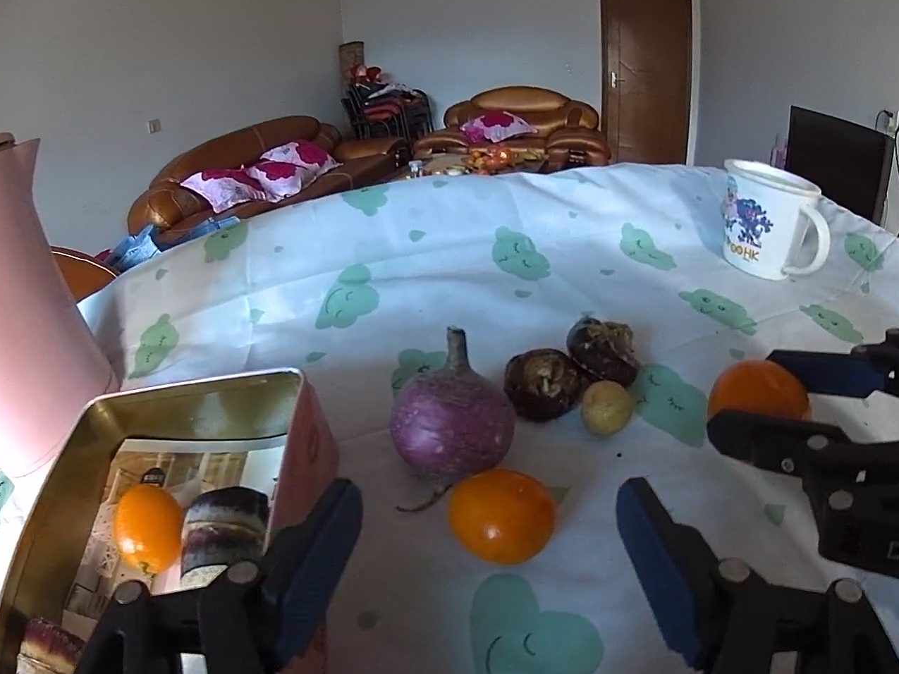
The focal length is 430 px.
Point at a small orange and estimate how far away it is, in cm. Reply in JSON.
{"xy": [502, 515], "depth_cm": 13.8}
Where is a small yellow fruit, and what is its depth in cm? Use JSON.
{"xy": [606, 407], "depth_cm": 19.0}
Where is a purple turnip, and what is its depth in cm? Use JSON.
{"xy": [453, 424], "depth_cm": 16.1}
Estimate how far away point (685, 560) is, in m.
0.076
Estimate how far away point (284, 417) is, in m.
0.195
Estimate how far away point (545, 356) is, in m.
0.218
